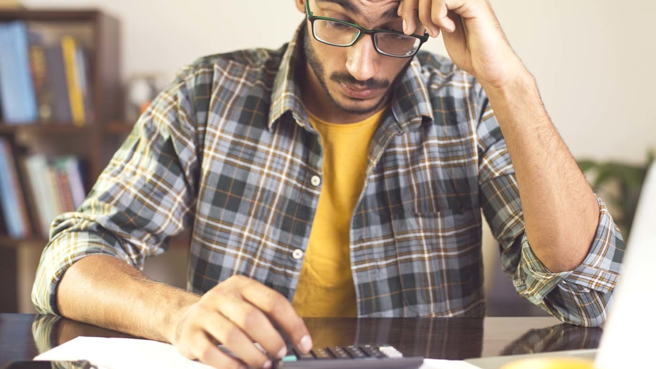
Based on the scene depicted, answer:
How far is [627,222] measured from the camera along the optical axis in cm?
215

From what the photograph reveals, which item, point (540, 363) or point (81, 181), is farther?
point (81, 181)

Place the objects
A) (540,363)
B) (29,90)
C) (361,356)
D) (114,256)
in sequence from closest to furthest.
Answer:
(540,363)
(361,356)
(114,256)
(29,90)

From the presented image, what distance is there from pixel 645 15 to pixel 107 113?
2.02 metres

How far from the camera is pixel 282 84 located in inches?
48.1

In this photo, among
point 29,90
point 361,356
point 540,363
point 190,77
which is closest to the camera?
point 540,363

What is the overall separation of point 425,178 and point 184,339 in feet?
2.17

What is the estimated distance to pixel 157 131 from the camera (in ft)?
3.92

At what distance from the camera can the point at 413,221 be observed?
119 cm

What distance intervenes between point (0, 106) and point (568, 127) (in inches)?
83.4

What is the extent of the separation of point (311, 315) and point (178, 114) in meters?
0.48

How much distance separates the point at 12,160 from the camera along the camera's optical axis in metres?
2.21

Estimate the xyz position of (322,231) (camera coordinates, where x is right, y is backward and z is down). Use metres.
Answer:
(-0.01, -1.20, 0.09)

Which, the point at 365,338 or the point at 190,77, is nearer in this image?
the point at 365,338

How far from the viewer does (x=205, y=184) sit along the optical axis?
3.92 feet

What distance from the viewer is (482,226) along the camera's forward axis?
1205 mm

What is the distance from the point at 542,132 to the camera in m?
0.98

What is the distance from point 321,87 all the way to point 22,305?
1.85 m

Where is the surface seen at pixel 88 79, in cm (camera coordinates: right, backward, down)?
(-88, -221, -38)

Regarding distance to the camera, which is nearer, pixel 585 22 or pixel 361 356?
pixel 361 356

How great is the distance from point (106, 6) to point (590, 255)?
2046 millimetres

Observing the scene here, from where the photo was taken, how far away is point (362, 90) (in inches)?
44.4

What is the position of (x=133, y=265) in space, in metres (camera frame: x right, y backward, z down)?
(-0.35, -1.08, 0.14)
